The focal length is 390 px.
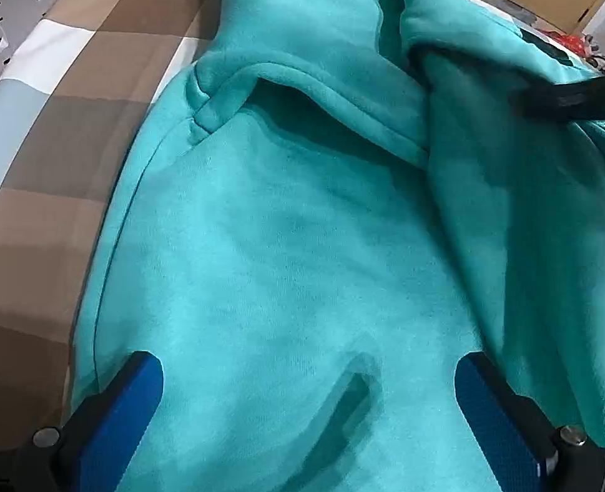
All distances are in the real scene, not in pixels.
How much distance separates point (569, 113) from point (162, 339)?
192 millimetres

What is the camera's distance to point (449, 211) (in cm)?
14.7

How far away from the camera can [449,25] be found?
0.165m

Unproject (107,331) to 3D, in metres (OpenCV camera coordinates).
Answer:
(-0.061, 0.026, 0.107)

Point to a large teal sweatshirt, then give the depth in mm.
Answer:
[306,233], 140 mm

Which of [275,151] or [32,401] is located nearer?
[32,401]

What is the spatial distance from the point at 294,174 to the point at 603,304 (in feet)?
0.449

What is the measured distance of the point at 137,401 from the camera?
8.7 centimetres

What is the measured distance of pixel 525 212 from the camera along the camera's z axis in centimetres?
14.4

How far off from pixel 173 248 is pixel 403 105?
11.1cm

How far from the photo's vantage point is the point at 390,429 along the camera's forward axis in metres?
0.114

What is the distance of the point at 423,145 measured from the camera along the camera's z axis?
156 millimetres

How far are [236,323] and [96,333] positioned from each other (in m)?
0.046

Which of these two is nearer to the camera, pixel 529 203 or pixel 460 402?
pixel 460 402

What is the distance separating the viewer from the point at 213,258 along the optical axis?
12.6 cm

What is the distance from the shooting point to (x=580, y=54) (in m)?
1.207

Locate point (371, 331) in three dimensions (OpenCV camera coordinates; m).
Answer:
(0.024, 0.029, 0.128)
